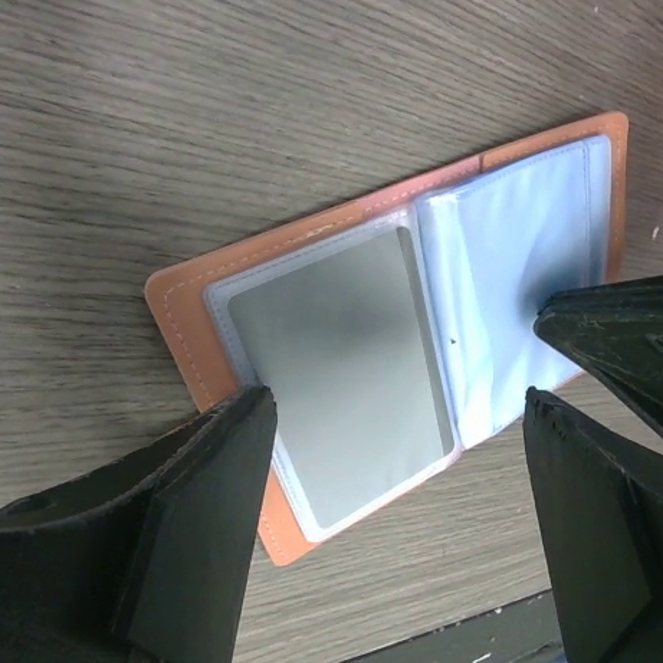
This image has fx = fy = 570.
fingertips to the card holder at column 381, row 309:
1.3 in
